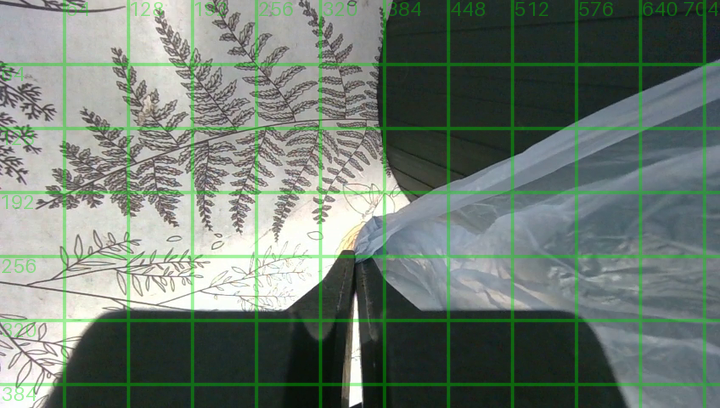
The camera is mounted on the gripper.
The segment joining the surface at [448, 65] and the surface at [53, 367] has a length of 7.1 in.
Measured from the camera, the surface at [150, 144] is 4.9 in away.
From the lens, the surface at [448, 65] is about 5.2 in away.
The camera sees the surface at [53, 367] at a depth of 5.1 in.
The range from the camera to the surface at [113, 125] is 4.6 in.
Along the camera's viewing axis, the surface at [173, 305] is 5.8 in out.
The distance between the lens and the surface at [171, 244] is 5.5 in.
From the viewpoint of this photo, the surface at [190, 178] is 5.3 in away.
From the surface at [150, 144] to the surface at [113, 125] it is 0.5 in.
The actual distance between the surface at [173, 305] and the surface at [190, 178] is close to 2.1 in.
